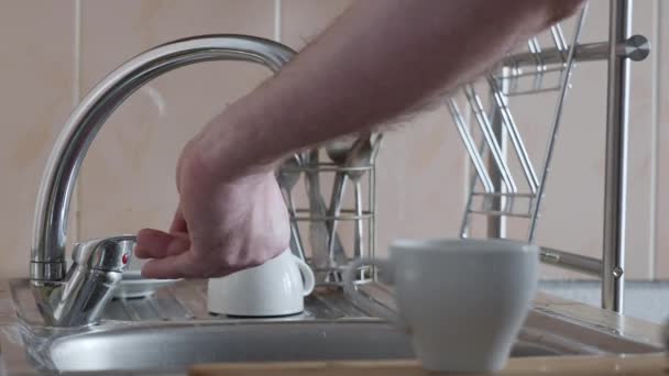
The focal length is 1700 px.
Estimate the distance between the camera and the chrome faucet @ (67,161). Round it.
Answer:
1.5 m
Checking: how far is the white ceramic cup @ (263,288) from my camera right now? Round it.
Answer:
1.6 m
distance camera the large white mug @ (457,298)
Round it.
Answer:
1.0 m
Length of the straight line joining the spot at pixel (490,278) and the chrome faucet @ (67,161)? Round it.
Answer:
0.6 m
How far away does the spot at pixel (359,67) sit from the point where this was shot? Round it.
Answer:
1.1 m
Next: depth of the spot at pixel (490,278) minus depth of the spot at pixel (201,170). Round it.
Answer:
-0.2 m
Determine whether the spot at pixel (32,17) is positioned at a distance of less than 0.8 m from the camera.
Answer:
nope
